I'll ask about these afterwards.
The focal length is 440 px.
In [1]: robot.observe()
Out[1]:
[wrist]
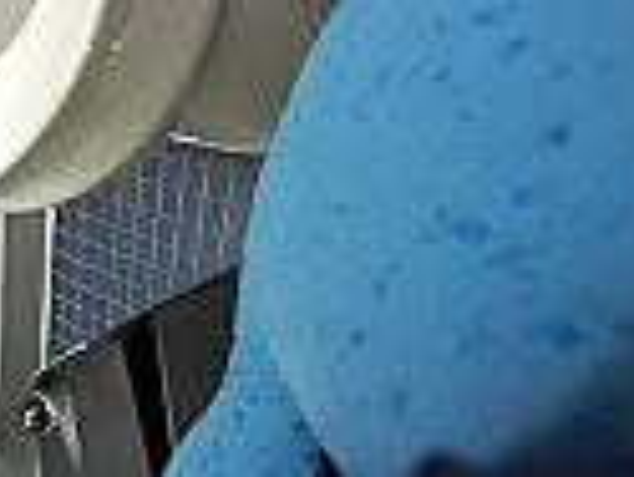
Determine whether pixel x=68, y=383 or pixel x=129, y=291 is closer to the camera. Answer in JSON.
{"estimate": "pixel x=68, y=383"}

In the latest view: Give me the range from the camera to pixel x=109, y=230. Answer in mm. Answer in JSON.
{"estimate_mm": 884}

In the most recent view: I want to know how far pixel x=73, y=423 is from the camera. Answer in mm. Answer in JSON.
{"estimate_mm": 533}

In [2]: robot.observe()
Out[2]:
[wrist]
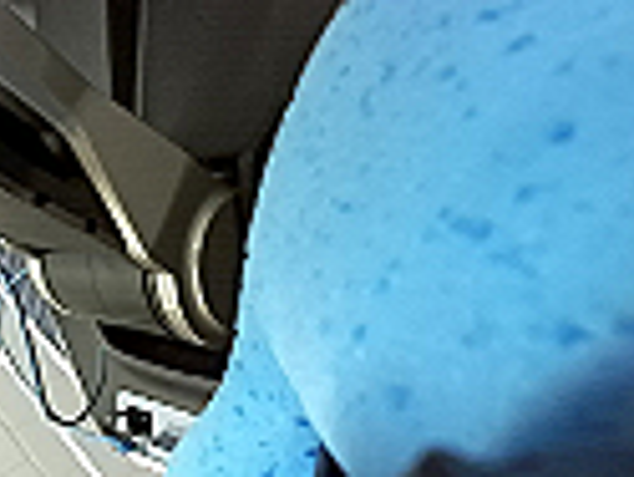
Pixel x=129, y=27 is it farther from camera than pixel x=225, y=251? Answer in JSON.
{"estimate": true}

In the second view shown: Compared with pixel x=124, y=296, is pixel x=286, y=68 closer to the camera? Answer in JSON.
{"estimate": false}

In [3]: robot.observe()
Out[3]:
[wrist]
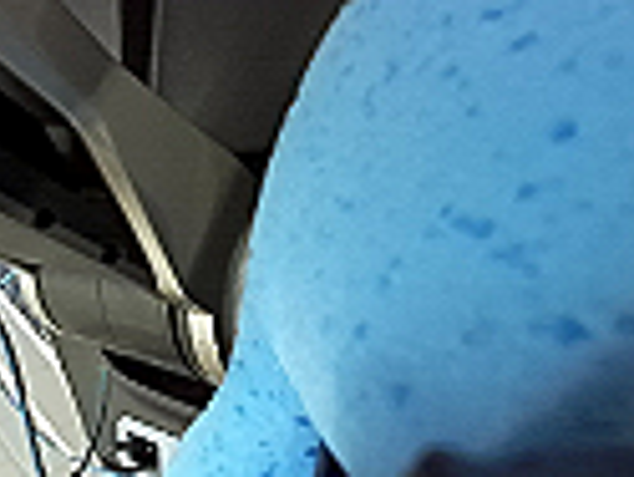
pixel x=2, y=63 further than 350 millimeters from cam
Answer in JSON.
{"estimate": false}

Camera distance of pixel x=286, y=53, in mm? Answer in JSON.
{"estimate_mm": 329}

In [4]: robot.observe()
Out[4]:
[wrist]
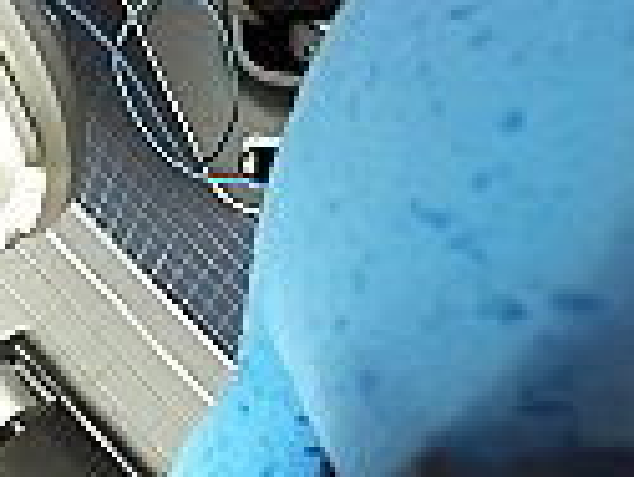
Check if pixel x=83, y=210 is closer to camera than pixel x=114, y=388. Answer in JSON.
{"estimate": false}

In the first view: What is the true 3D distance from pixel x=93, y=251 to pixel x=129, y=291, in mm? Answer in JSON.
{"estimate_mm": 127}

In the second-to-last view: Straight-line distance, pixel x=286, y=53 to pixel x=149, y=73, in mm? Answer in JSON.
{"estimate_mm": 130}

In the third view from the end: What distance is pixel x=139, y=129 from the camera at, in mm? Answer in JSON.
{"estimate_mm": 267}

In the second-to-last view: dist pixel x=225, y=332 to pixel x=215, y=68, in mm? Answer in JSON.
{"estimate_mm": 230}

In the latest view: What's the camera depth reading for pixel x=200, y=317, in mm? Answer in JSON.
{"estimate_mm": 1095}

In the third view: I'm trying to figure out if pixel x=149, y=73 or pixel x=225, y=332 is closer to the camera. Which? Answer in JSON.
{"estimate": "pixel x=225, y=332"}

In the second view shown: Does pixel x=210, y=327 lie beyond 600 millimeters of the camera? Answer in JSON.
{"estimate": false}

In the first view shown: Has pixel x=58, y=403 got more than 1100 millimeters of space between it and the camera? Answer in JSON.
{"estimate": false}

